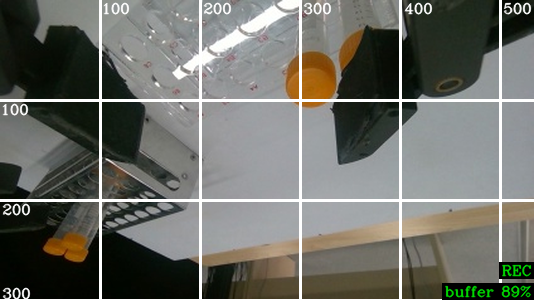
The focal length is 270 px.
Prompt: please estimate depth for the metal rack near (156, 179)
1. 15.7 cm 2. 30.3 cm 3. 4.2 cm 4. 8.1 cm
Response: 2. 30.3 cm

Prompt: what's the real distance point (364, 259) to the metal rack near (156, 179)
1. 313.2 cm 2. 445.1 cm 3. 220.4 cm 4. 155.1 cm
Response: 3. 220.4 cm

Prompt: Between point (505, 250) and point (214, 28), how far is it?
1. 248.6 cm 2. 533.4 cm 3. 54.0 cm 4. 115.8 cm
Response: 1. 248.6 cm

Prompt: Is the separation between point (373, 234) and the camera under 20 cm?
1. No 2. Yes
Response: 1. No

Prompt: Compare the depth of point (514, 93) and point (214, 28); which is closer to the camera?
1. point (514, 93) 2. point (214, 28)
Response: 2. point (214, 28)

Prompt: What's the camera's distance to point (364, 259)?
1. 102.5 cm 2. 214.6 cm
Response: 2. 214.6 cm

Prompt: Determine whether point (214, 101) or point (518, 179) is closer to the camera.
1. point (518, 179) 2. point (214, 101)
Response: 2. point (214, 101)

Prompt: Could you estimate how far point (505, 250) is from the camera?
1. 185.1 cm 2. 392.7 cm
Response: 1. 185.1 cm

